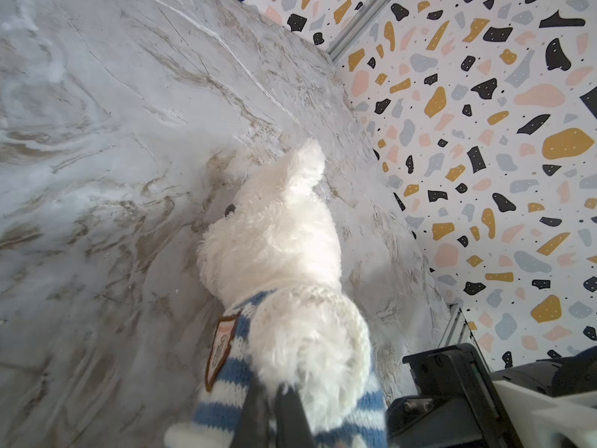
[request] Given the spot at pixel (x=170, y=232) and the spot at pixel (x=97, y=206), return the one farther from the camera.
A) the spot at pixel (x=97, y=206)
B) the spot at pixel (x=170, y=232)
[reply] B) the spot at pixel (x=170, y=232)
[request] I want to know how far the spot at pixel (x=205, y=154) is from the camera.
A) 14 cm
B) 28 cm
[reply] B) 28 cm
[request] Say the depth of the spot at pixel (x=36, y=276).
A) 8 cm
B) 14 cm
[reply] B) 14 cm
